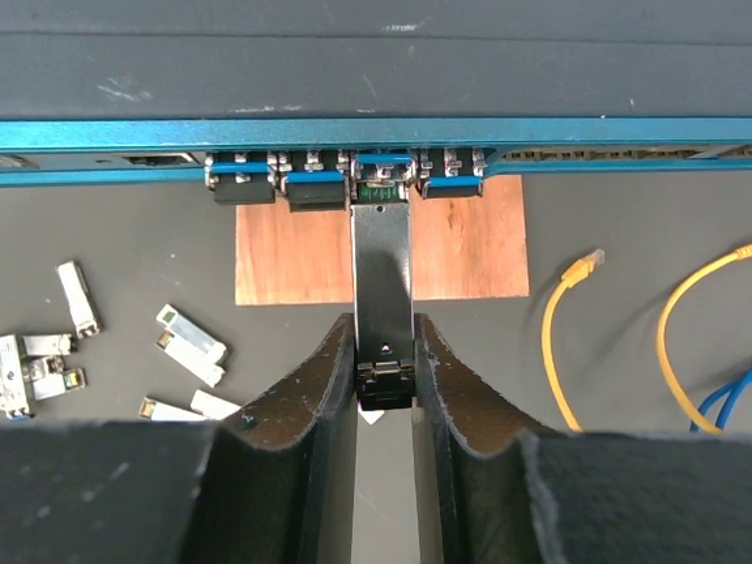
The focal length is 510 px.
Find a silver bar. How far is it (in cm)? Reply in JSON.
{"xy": [85, 321], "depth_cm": 36.2}
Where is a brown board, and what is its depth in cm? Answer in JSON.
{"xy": [469, 240], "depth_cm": 39.7}
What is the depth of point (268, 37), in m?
0.096
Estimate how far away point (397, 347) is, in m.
0.123
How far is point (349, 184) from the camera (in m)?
0.109
